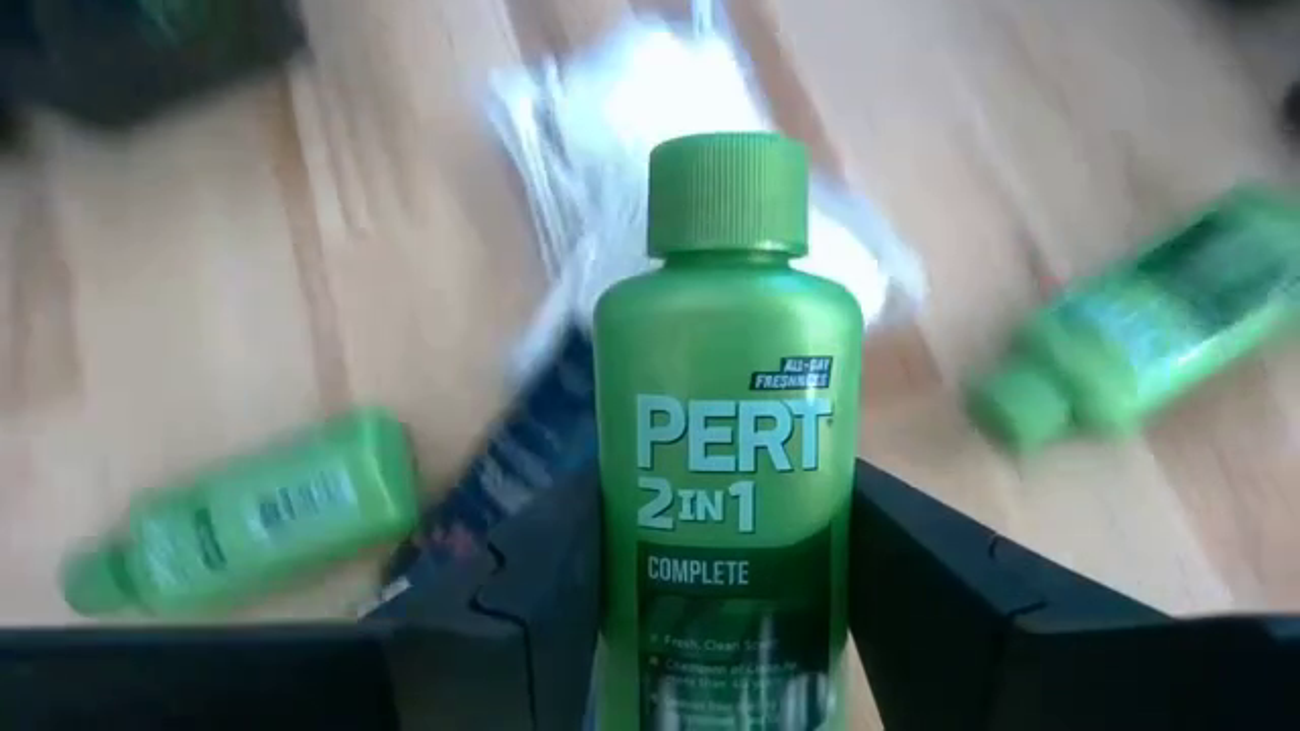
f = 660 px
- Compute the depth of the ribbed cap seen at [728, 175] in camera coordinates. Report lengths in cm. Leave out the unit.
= 8.4
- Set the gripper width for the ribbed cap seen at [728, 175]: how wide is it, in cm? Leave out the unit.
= 1.5
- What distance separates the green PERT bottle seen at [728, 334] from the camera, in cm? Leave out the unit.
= 8.1
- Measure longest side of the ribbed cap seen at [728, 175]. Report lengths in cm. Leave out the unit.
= 2.1
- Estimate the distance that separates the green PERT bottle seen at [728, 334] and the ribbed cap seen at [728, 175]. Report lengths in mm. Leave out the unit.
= 21
